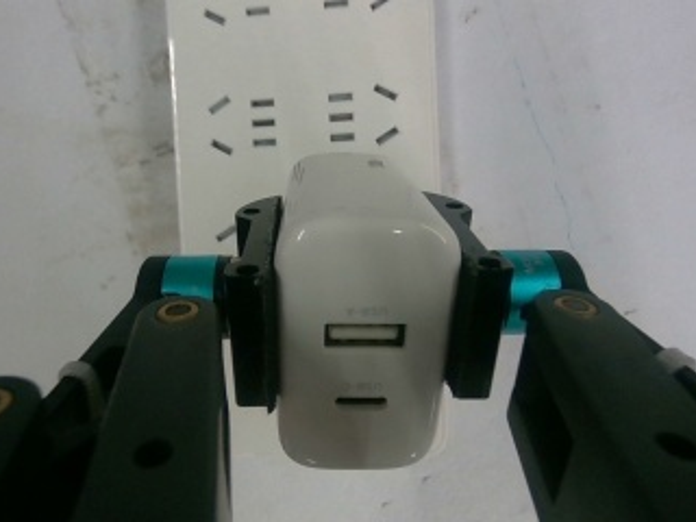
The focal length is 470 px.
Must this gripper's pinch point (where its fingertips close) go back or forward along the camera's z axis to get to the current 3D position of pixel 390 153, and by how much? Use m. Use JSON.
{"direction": "forward", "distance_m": 0.038}

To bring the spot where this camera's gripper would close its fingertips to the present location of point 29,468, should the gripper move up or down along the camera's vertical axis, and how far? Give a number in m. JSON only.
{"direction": "down", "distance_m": 0.017}

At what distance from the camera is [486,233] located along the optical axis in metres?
0.181

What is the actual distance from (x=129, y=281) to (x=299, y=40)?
0.371 feet

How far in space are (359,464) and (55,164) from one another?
16.9 centimetres

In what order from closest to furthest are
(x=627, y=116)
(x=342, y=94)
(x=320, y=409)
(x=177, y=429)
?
1. (x=177, y=429)
2. (x=320, y=409)
3. (x=342, y=94)
4. (x=627, y=116)

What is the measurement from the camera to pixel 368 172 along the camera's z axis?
109mm

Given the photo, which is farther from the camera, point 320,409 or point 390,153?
point 390,153

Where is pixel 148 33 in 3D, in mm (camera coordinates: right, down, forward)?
(-78, -89, 179)

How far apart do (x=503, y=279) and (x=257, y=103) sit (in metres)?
0.102

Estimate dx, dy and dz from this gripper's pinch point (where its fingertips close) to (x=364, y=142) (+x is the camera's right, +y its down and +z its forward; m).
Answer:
(0.005, -0.044, 0.038)

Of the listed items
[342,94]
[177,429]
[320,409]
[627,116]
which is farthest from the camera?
[627,116]

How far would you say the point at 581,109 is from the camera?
0.178m

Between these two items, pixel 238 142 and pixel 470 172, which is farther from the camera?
pixel 470 172

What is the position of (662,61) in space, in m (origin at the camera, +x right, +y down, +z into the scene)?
(0.111, -0.071, 0.176)

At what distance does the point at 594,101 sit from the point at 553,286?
0.118m

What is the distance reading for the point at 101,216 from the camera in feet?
0.603

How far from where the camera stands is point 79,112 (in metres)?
0.181

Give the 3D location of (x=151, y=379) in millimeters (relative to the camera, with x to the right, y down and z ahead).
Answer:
(-26, 15, 59)

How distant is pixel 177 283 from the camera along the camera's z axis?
8.8 cm

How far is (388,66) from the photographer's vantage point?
0.149 metres

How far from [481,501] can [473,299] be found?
13.7 cm

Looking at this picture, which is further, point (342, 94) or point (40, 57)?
point (40, 57)

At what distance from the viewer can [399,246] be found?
0.083m

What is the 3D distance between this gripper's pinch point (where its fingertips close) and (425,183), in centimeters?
5.5

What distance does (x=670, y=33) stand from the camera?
17.5 cm

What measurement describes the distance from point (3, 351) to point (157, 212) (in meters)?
0.091
